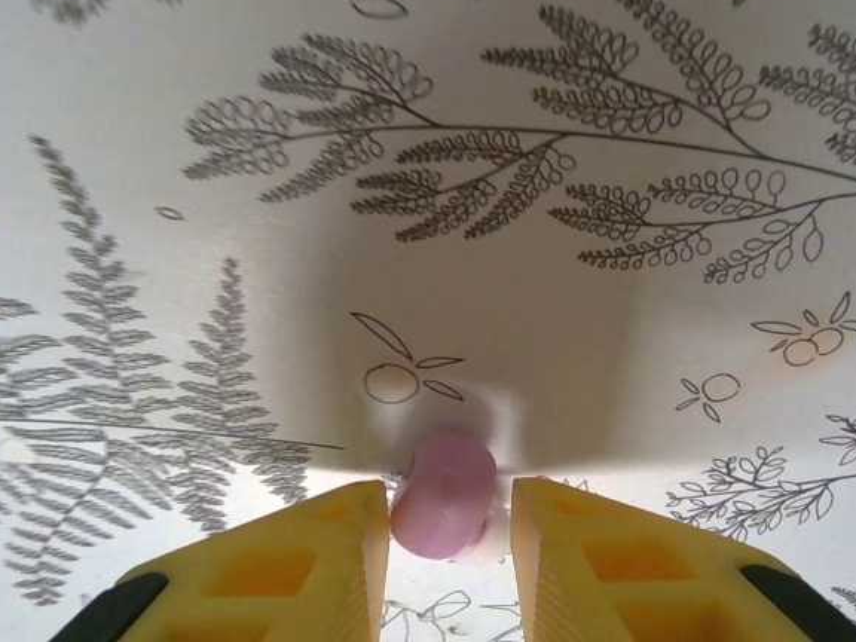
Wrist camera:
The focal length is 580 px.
Q1. From end to end, how long is the pink earbud? Roughly is fine. Don't use digits.
A1. two centimetres

Q2. Tell me if the pink earbud is wider than 3 centimetres. Write 1 for yes and 0 for no.
A2. 0

